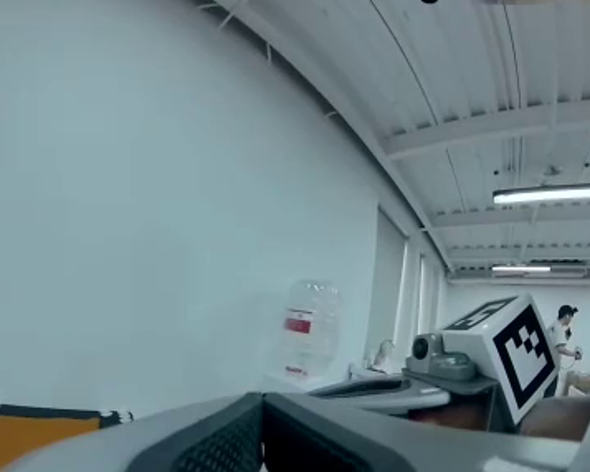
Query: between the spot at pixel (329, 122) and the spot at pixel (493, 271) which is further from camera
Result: It's the spot at pixel (493, 271).
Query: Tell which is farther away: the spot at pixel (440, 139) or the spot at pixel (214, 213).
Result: It would be the spot at pixel (440, 139).
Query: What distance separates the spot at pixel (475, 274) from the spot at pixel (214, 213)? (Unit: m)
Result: Around 5.9 meters, point to point.
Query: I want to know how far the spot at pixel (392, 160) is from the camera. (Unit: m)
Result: 2.7 meters.
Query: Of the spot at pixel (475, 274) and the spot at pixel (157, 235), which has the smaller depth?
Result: Should be the spot at pixel (157, 235).
